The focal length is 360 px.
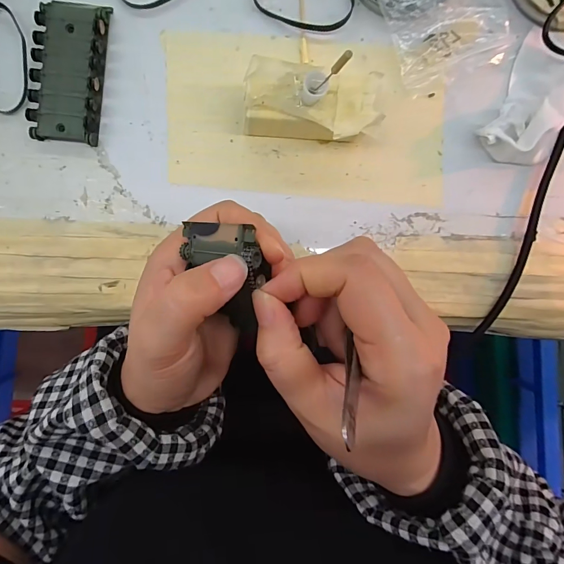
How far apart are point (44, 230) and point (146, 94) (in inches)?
4.65

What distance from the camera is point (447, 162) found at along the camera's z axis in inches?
10.43

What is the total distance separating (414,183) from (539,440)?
32.2 cm

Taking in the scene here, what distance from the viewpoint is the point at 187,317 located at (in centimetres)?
14.0

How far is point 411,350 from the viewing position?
0.14 metres

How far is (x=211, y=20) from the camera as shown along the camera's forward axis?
239mm

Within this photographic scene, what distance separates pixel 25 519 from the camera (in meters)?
0.21

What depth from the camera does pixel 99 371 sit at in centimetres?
18.1

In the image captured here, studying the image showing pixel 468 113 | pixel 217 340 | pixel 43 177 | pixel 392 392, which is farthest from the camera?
pixel 468 113

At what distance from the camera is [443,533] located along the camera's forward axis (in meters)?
0.19

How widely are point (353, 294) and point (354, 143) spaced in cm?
15.5

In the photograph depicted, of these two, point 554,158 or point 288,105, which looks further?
point 554,158

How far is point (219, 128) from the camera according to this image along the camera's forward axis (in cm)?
24.4

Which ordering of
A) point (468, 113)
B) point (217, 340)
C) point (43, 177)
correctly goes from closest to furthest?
point (217, 340)
point (43, 177)
point (468, 113)

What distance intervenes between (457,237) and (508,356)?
0.26m

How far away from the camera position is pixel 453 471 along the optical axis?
0.20 m

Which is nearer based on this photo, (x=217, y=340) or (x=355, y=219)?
(x=217, y=340)

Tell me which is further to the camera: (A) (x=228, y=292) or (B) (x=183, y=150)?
(B) (x=183, y=150)

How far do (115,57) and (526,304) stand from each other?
0.33 metres

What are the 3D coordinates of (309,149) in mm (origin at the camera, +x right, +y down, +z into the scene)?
(18, -94, 253)

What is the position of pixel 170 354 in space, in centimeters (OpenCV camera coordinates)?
(-4.7, 3.0, 14.9)

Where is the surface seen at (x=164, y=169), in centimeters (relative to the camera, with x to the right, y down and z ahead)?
(-8.3, -7.9, 24.0)

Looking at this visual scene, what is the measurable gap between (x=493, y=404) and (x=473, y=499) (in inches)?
12.70
